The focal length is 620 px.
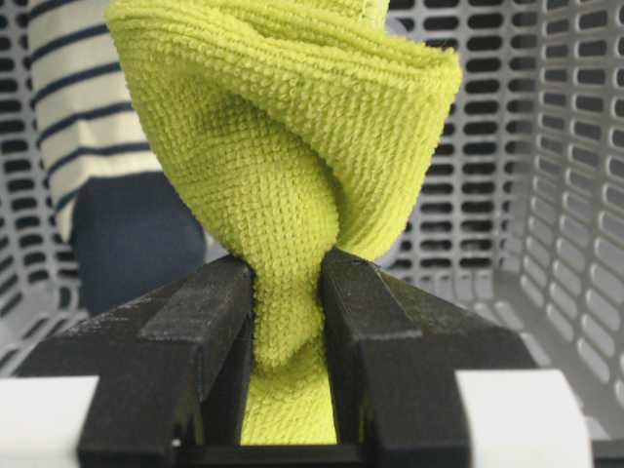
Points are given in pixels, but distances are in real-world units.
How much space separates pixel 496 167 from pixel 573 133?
71mm

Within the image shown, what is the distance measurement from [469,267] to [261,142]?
1.071 feet

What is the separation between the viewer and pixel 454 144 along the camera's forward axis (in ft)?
1.336

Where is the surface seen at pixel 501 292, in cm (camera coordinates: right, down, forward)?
(14.2, 4.5, 43.8)

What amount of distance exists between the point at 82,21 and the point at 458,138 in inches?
9.39

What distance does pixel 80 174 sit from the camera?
1.069 ft

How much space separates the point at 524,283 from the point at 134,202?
10.32 inches

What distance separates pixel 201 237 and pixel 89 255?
64mm

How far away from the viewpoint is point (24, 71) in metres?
0.324

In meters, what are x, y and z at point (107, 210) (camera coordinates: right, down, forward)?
(-0.107, -0.011, 0.345)

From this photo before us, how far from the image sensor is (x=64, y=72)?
300mm

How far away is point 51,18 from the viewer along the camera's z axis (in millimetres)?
299

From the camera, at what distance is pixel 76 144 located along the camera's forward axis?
1.022ft

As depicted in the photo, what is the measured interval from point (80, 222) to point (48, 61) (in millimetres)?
90

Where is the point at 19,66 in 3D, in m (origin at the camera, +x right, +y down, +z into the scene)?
(-0.145, -0.084, 0.317)

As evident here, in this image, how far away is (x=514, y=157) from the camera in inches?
16.08

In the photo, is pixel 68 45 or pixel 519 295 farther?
pixel 519 295

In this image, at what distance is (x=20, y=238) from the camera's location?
384 mm

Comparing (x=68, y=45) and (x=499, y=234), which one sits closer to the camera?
(x=68, y=45)

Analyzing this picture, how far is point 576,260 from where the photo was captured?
36.2 cm
